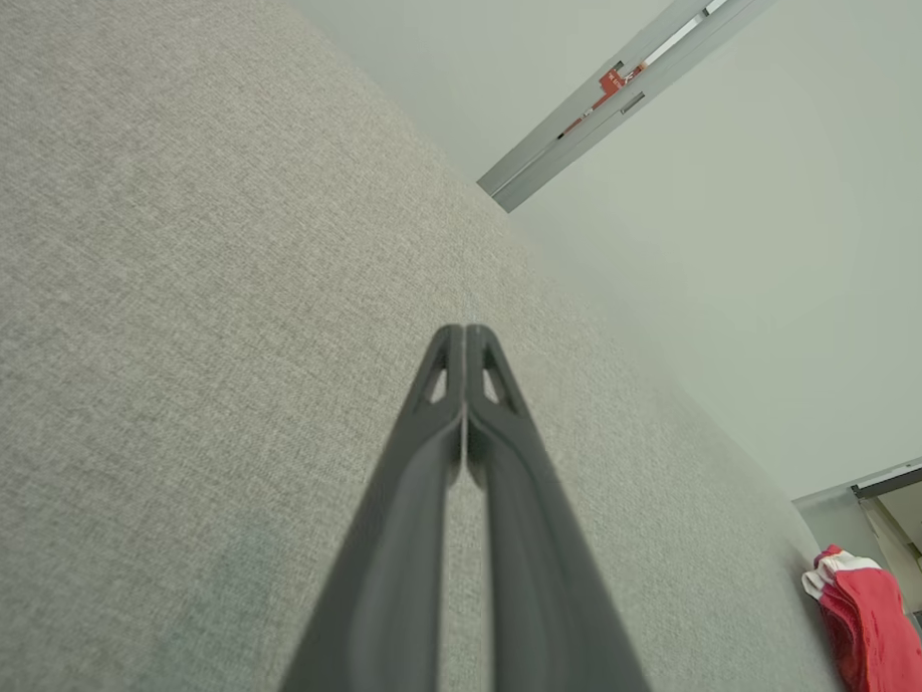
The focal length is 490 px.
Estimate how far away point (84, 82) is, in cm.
18.6
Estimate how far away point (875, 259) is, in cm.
72.0
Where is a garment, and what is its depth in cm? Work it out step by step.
Position in the image: (871, 621)
Opposite edges: (830, 640), (903, 610)
Apparent span = sqrt((903 - 830)^2 + (640 - 610)^2) = 79 px
True span ≈ 6.9 cm
Depth = focal length * true span / apparent span = 490 * 6.9 / 79 = 42.8 cm
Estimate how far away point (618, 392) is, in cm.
37.4
